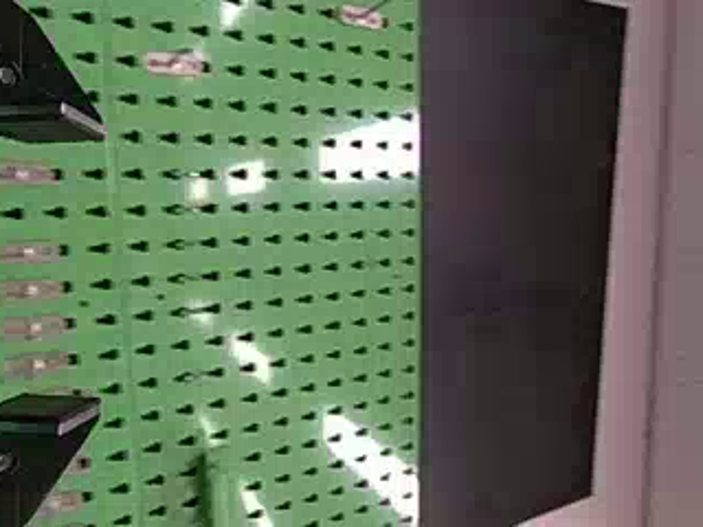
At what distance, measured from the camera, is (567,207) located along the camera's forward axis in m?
1.12

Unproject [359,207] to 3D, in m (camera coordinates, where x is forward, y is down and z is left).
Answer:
(0.810, -0.095, -0.011)

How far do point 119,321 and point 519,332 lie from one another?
839mm

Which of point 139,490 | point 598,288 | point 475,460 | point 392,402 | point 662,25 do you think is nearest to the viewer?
point 139,490

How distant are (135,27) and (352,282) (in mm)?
491

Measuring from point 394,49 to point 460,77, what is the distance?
198 millimetres

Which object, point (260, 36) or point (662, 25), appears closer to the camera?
point (260, 36)

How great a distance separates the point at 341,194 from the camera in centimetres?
77.5

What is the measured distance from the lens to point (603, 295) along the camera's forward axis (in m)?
1.21

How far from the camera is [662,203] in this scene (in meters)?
1.34

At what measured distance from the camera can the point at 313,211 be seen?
2.473 ft

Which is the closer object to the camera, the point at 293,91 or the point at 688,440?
the point at 293,91

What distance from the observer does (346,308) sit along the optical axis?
798mm

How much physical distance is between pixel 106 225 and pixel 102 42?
0.779ft

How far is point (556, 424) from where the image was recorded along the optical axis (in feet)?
3.91

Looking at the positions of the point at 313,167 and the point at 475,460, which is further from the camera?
the point at 475,460

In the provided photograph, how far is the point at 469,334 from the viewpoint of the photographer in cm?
102.6

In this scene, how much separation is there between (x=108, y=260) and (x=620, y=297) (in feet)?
4.07

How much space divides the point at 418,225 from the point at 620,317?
77.4 centimetres

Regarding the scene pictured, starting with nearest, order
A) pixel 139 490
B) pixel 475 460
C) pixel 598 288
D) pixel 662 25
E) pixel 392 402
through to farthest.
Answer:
pixel 139 490
pixel 392 402
pixel 475 460
pixel 598 288
pixel 662 25

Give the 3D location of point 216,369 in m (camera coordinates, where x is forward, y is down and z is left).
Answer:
(0.713, 0.164, 0.209)

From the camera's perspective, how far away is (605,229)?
3.883 ft

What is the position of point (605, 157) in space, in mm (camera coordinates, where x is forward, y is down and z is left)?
(1151, -247, -583)
